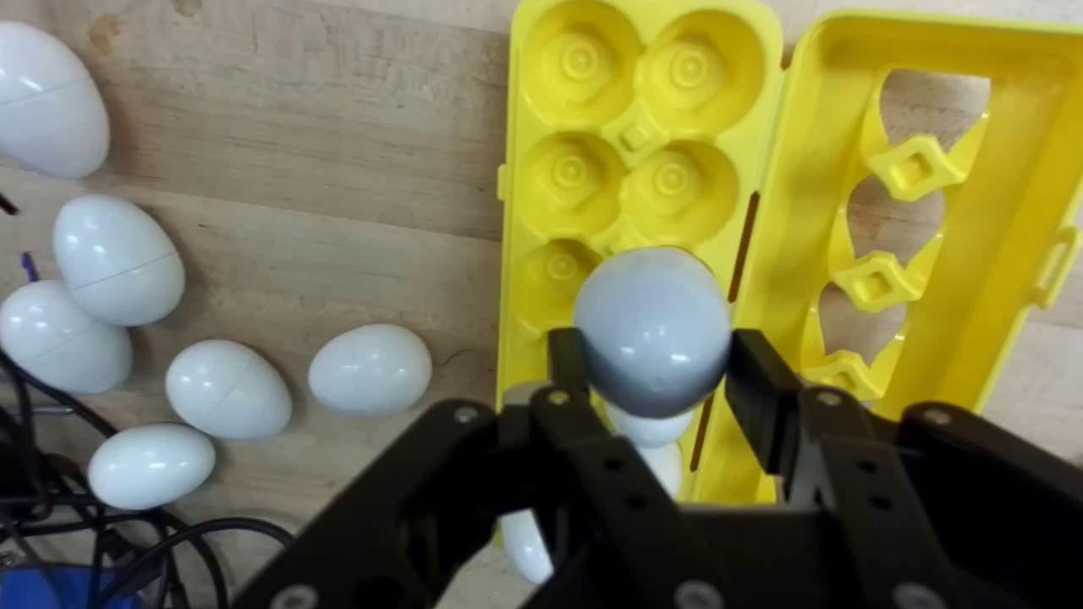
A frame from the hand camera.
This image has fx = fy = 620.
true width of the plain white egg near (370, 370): 5.8 cm.
